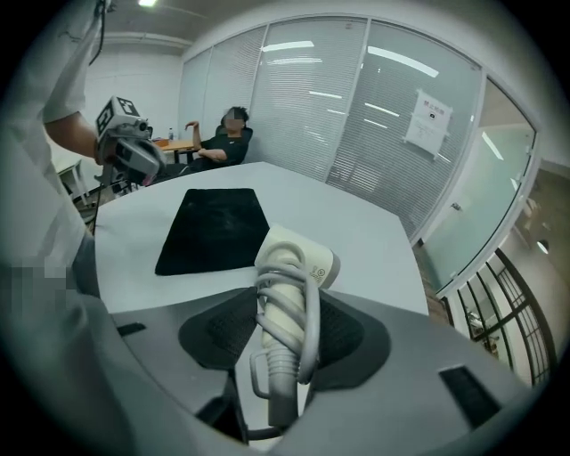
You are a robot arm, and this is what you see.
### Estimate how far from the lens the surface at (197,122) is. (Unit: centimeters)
100.5

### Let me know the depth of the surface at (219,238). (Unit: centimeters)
29.5

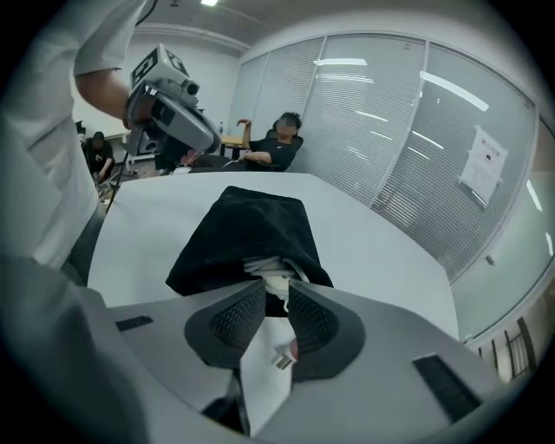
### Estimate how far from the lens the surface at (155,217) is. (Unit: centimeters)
22.7

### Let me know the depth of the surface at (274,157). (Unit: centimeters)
110.0

